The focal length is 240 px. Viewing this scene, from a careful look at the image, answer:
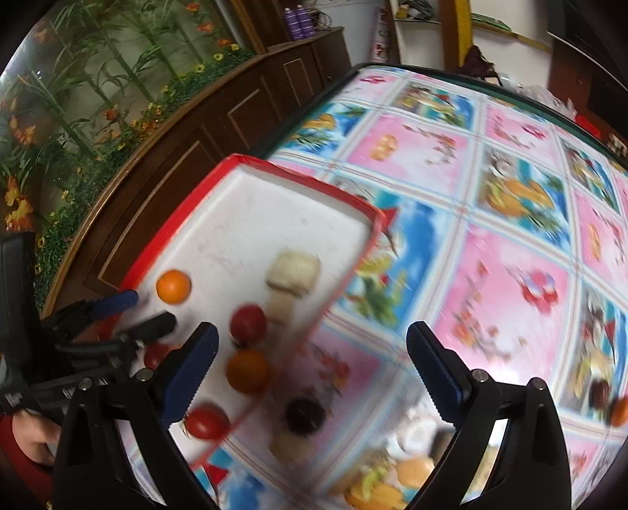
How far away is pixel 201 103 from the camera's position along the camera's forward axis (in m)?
0.731

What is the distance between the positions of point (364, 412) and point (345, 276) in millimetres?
107

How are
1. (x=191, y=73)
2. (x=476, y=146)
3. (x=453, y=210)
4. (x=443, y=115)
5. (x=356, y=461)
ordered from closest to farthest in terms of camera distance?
(x=356, y=461), (x=453, y=210), (x=476, y=146), (x=443, y=115), (x=191, y=73)

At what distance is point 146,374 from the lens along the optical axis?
0.063 m

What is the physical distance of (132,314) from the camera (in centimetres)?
22.7

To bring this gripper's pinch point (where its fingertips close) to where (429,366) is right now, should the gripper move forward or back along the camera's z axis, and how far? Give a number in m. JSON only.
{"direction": "back", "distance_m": 0.046}

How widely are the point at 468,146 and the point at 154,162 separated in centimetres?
90.9

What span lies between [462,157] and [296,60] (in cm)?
116.4

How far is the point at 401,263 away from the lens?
7.37 inches

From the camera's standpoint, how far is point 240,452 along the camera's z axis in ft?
0.473

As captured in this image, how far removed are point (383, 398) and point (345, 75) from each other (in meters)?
0.534

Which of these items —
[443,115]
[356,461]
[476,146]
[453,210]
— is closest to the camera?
[356,461]

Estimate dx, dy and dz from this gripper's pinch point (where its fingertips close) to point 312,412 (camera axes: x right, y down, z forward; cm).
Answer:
(0.0, 6.4, 0.5)

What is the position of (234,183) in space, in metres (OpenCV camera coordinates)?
(-0.094, -0.093, 0.276)

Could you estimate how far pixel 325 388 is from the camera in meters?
0.158

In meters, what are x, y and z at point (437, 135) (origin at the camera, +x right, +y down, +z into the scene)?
(0.160, -0.156, 0.247)

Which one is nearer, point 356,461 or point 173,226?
point 356,461

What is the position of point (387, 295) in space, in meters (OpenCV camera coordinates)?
(0.059, 0.028, 0.179)

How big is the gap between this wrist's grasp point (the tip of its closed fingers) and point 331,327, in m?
0.055

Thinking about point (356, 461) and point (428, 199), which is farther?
point (428, 199)

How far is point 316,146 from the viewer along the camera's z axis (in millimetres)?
277

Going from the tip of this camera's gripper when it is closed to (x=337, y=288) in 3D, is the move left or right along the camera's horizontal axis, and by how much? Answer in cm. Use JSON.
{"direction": "right", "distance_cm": 2.0}

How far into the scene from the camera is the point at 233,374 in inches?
5.87

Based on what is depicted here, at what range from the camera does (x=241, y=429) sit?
154 mm

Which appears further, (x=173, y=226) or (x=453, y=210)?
(x=173, y=226)

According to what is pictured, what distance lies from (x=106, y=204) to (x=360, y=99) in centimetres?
81.0

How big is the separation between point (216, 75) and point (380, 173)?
3.257 feet
